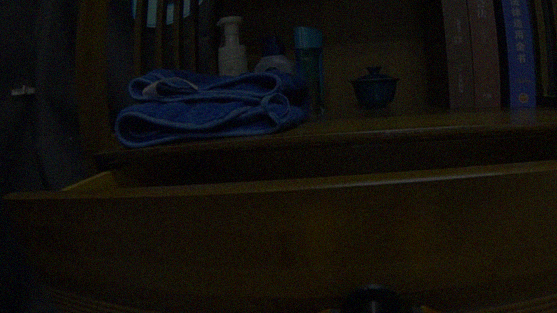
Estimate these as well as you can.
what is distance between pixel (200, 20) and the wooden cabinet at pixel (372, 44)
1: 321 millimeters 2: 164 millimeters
1
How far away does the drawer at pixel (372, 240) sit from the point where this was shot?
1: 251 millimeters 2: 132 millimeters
2
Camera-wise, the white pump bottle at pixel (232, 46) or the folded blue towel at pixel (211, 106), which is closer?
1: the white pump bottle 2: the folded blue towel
2
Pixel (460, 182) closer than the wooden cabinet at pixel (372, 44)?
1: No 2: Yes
2
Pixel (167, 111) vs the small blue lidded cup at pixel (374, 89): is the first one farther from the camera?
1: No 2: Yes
1
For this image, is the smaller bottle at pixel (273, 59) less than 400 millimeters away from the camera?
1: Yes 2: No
2
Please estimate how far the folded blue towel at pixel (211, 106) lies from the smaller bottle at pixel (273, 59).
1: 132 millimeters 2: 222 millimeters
2
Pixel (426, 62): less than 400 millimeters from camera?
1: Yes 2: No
2
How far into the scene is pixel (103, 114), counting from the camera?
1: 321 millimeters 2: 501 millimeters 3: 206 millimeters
1
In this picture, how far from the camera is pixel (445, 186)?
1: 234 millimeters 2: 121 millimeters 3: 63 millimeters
2
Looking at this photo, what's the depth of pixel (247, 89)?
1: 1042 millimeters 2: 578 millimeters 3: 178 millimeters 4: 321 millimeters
4
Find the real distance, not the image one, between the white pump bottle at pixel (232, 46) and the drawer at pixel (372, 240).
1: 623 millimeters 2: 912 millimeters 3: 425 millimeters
3
